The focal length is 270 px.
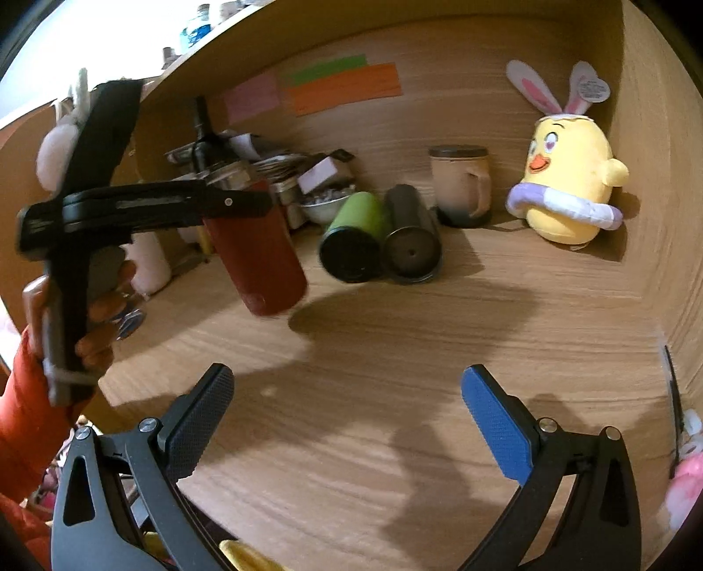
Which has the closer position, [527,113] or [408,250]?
[408,250]

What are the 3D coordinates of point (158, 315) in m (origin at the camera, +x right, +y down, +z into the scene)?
(-0.281, 0.036, 0.330)

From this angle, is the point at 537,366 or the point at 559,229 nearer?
the point at 537,366

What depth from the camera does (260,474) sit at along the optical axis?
0.13m

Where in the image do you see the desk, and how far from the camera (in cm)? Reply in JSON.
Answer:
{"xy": [396, 352], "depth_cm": 20.4}

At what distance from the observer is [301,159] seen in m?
0.44

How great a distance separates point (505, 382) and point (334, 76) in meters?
0.51

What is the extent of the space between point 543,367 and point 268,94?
613 mm

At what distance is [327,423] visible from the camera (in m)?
0.16

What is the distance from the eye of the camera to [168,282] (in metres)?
0.42

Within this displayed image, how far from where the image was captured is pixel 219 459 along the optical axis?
0.14 meters

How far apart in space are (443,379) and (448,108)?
0.41 m

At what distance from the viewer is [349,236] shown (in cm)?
27.1

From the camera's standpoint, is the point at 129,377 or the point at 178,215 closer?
the point at 178,215

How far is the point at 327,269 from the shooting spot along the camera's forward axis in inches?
11.77

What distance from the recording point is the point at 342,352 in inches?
8.45

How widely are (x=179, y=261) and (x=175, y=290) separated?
0.15 metres

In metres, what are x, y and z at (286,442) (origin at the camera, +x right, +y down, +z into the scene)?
(-0.040, 0.097, 0.152)
